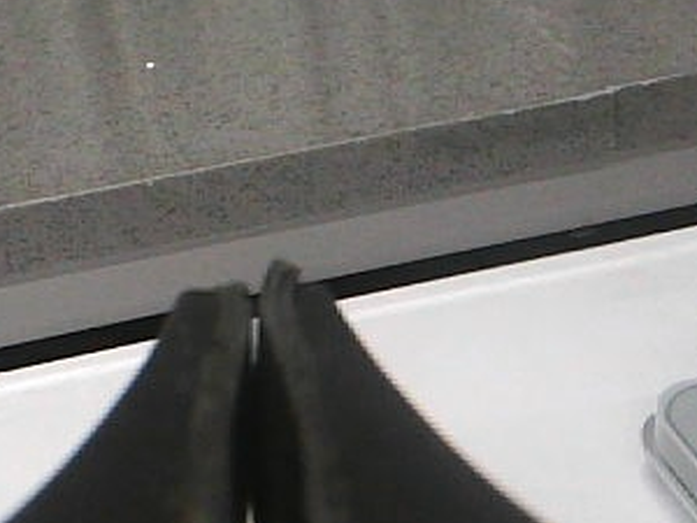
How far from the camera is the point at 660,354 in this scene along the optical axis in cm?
57.5

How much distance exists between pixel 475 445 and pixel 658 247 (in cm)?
19.1

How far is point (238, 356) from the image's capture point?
10.4cm

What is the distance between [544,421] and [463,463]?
0.468 metres

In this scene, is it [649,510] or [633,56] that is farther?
[633,56]

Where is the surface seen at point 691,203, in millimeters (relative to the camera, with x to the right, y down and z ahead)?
(193, -34, 670)

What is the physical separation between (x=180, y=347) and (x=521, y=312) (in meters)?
0.519

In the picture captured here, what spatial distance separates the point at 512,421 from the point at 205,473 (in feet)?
1.548

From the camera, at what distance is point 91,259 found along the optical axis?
0.583 meters

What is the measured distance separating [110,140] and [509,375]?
0.240 metres

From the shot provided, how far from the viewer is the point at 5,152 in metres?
0.611

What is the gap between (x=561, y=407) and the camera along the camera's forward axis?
1.797ft

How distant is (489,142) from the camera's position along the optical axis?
0.603m

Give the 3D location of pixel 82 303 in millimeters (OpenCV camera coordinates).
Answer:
(-140, 22, 600)

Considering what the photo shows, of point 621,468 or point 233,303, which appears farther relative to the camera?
point 621,468

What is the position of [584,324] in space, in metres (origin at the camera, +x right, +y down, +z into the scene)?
(0.118, 0.030, 0.600)

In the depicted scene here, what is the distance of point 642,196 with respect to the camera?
65.8 centimetres

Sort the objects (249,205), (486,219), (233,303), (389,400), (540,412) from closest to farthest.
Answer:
(389,400)
(233,303)
(540,412)
(249,205)
(486,219)

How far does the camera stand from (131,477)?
0.080 metres

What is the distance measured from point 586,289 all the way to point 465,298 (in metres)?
0.063

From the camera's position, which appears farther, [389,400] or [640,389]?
[640,389]

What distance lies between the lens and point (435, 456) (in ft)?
0.277

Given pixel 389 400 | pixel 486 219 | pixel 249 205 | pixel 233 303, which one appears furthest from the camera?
pixel 486 219
